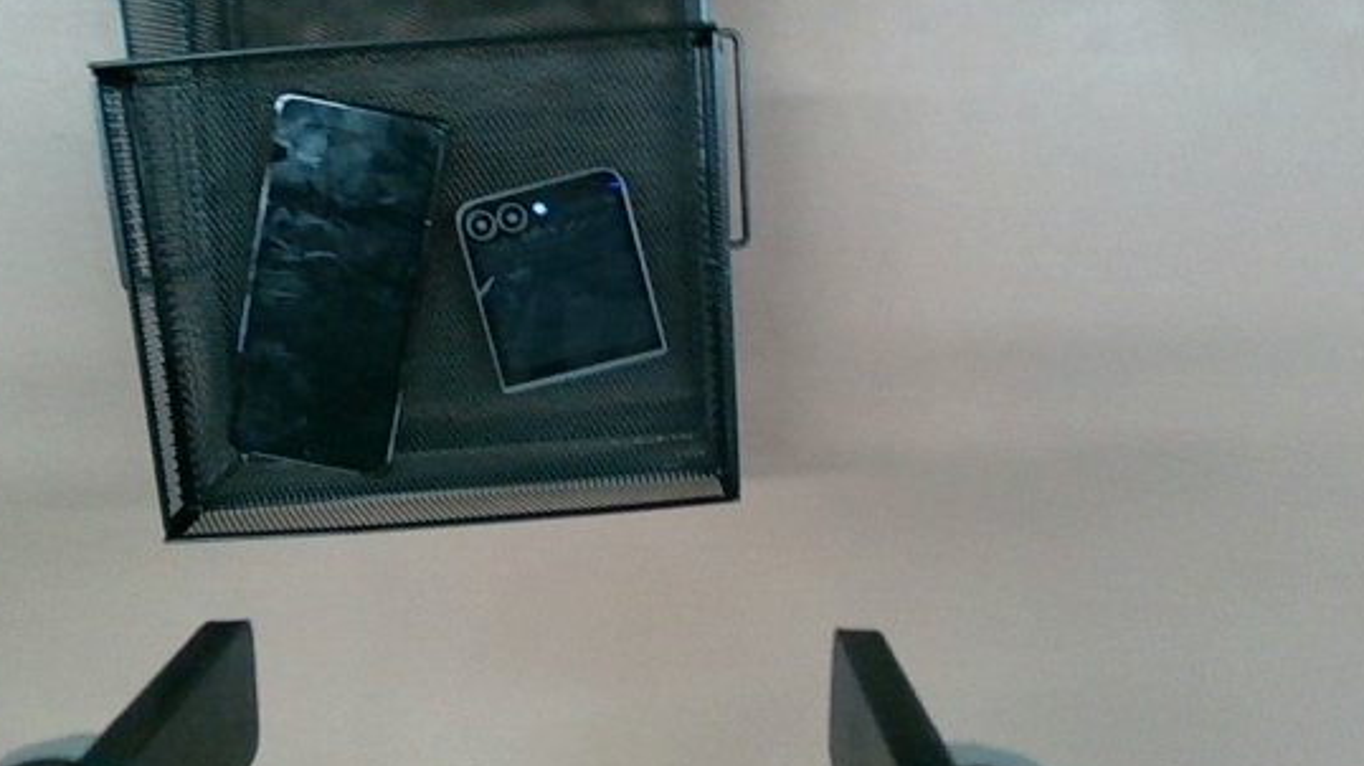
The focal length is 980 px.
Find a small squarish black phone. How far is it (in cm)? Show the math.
Pixel: (556, 267)
Opposite edges: (536, 183), (584, 375)
Size in the image = √((584 - 536)² + (375 - 183)²) = 198 px
Real size ≈ 8.3 cm
Depth = focal length · real size / size in the image = 980 · 8.3 / 198 = 41.1 cm
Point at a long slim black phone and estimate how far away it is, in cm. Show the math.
Pixel: (348, 188)
Opposite edges: (304, 459), (363, 106)
Size in the image = √((363 - 304)² + (459 - 106)²) = 358 px
Real size ≈ 15.2 cm
Depth = focal length · real size / size in the image = 980 · 15.2 / 358 = 41.6 cm
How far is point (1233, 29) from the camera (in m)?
0.542
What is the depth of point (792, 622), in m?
0.593
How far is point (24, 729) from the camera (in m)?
0.589
